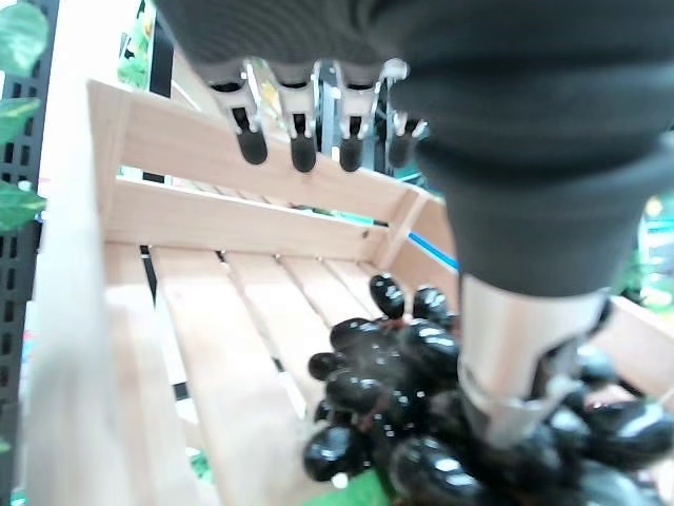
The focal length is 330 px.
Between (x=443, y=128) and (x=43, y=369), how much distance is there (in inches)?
4.65

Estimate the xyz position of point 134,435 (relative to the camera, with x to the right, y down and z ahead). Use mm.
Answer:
(-79, 61, 124)

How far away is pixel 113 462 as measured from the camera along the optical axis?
0.08 metres

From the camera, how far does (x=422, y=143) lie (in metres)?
0.07

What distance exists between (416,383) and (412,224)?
36.1 cm

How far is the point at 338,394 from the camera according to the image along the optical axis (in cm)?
12.1

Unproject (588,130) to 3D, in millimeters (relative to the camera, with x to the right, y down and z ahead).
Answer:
(35, -20, 47)

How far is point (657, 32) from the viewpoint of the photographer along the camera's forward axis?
39 mm

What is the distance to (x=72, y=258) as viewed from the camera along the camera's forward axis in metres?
0.12

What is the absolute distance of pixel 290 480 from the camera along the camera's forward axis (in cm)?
13.4

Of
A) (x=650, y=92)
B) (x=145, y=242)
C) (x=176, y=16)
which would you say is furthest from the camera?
(x=145, y=242)

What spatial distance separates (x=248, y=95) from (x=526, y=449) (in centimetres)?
15.6

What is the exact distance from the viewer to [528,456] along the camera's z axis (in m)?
0.09

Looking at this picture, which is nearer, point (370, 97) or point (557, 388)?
point (557, 388)

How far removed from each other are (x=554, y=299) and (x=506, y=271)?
0.01 metres

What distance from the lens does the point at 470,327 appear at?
82 mm

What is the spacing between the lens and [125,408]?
0.13 m

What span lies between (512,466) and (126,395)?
0.472 feet

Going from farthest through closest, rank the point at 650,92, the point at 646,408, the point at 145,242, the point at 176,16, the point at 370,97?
the point at 145,242 > the point at 370,97 > the point at 646,408 > the point at 176,16 > the point at 650,92

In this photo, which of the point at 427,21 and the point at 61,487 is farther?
the point at 61,487

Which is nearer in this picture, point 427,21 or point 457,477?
point 427,21

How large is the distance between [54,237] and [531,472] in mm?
177

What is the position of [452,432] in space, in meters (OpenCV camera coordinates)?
(0.034, 0.051, 0.105)
